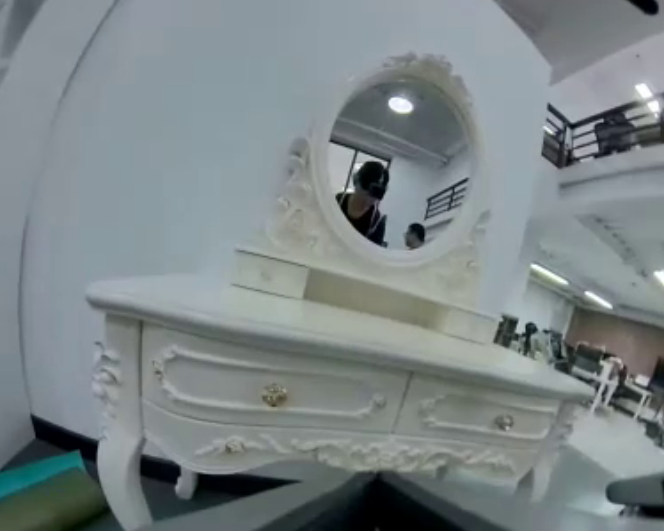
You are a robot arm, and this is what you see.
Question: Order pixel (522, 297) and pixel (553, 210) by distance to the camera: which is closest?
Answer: Pixel (553, 210).

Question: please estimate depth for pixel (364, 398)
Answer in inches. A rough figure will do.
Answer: 14 in.

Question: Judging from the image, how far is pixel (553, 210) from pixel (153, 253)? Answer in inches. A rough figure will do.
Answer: 141 in.

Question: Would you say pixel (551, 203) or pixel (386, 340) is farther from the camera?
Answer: Pixel (551, 203).

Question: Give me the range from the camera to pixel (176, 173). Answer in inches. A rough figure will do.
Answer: 28 in.

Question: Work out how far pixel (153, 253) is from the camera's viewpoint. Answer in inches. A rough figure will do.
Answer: 28 in.

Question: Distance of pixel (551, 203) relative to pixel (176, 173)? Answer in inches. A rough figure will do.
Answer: 136 in.

